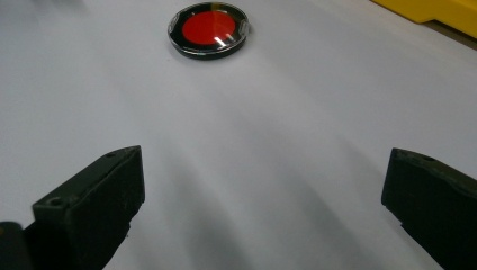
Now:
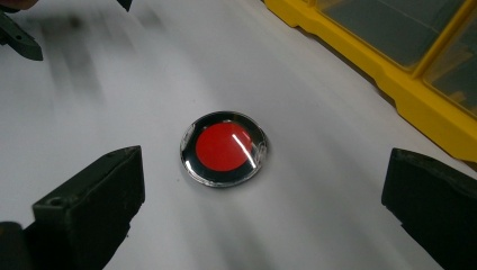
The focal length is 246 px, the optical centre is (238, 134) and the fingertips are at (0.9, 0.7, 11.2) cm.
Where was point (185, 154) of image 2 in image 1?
[172, 35]
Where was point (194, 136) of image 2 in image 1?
[179, 22]
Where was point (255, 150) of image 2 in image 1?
[239, 26]
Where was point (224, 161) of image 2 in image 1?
[210, 36]
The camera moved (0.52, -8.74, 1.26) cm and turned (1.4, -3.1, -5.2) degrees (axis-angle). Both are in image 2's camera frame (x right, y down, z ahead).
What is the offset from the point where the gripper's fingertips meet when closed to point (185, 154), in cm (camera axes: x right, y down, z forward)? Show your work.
In image 1: (172, 35)
Lens distortion: small
Corrected for the turn = (172, 35) rotated by (-1.4, 3.1, 5.2) degrees = (195, 38)
Parallax in y = 38 - 154 = -116 px
Pixels from centre = 38 - 134 = -96 px
Depth = (focal length * move down - pixels from centre * move ahead) / parallax = (246 * (-8.74) - (-96) * 1.26) / (-116) = (-2150.04 - (-120.96)) / (-116) = -2029.08 / (-116) = 17.5 cm
Right of the camera = (x - centre x) * depth / focal length = (185 - 238) * 17.5 / 246 = -3.8 cm
Down from the camera = (y - centre y) * depth / focal length = (154 - 134) * 17.5 / 246 = 1.4 cm
From the fingertips = (right, down, depth) - fingertips = (-3.8, 1.4, 17.5) - (0.9, 0.7, 11.2) = (-4.7, 0.7, 6.3) cm
Between the fingers? no
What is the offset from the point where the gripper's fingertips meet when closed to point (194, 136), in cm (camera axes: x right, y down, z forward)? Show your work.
In image 1: (179, 22)
Lens distortion: small
Corrected for the turn = (179, 22) rotated by (-1.4, 3.1, 5.2) degrees = (203, 26)
Parallax in y = 26 - 136 = -110 px
Pixels from centre = 26 - 134 = -108 px
Depth = (focal length * move down - pixels from centre * move ahead) / parallax = (246 * (-8.74) - (-108) * 1.26) / (-110) = (-2150.04 - (-136.08)) / (-110) = -2013.96 / (-110) = 18.3 cm
Right of the camera = (x - centre x) * depth / focal length = (194 - 238) * 18.3 / 246 = -3.3 cm
Down from the camera = (y - centre y) * depth / focal length = (136 - 134) * 18.3 / 246 = 0.1 cm
From the fingertips = (right, down, depth) - fingertips = (-3.3, 0.1, 18.3) - (0.9, 0.7, 11.2) = (-4.2, -0.6, 7.1) cm
Between the fingers? no
